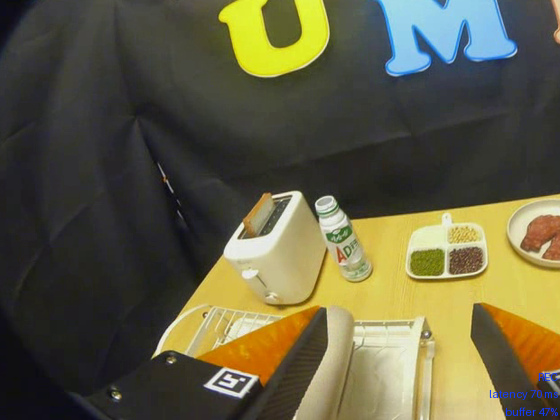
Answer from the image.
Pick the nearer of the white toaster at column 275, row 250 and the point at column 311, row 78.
The white toaster at column 275, row 250, by the look of it.
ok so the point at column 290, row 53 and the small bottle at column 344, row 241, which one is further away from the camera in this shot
The point at column 290, row 53 is the more distant one.
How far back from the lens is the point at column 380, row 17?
Somewhere near 53.1 centimeters.
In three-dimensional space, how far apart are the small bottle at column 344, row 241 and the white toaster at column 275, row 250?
I'd say 12.0 centimeters.
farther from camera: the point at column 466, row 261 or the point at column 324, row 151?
The point at column 324, row 151, it's more distant.
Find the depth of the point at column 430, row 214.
The camera is 63.2 centimeters from the point at column 430, row 214.
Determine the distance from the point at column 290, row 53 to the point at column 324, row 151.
I get 31.1 centimeters.
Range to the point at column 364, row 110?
I'd say 67.0 centimeters.
